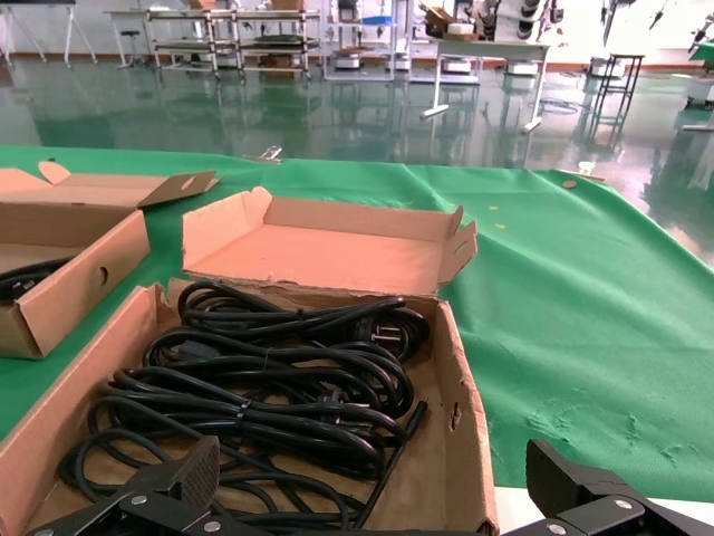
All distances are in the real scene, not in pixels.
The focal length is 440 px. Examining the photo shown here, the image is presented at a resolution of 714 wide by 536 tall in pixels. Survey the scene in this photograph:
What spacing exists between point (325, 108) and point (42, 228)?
140.01 inches

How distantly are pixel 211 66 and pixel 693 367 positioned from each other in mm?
5713

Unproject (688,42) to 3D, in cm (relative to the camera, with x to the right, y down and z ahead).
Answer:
(294.3, -202.4, 386.0)

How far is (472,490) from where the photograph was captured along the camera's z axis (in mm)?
200

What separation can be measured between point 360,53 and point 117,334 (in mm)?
4985

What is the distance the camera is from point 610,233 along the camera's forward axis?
19.85 inches

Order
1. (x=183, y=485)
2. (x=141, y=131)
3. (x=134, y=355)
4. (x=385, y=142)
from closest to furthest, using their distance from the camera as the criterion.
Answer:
1. (x=183, y=485)
2. (x=134, y=355)
3. (x=385, y=142)
4. (x=141, y=131)

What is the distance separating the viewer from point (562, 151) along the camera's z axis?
2853mm

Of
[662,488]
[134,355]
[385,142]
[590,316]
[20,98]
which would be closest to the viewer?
[662,488]

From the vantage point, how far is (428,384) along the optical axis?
1.029 ft

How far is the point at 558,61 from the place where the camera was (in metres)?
4.291

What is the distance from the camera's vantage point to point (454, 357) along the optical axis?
275 millimetres

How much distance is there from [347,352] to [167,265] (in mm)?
266

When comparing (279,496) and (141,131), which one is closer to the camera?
(279,496)

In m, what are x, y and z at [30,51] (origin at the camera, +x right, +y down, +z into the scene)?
(-4.038, -2.678, 5.315)

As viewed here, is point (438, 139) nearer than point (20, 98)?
Yes

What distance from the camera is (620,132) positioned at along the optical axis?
10.391 feet

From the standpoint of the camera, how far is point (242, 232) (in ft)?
1.627

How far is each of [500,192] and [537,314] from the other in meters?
0.277

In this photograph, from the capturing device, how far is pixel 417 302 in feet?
1.084

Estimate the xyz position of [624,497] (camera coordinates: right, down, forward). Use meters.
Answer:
(0.063, 0.054, 0.102)

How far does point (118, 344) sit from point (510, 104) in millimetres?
3989

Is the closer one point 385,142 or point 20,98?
point 385,142
